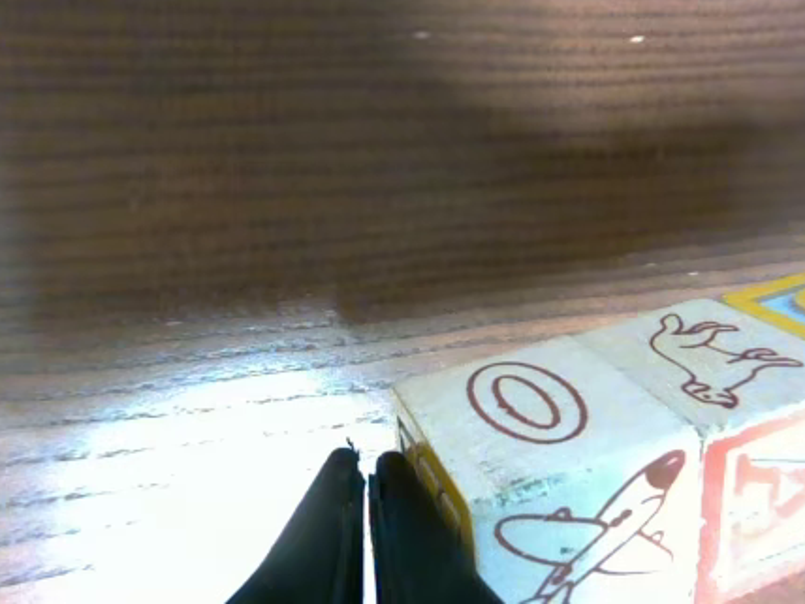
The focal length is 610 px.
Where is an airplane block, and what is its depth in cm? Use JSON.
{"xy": [552, 454], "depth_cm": 8.1}
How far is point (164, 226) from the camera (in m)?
0.114
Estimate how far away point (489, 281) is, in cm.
13.5
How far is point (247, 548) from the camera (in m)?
0.130
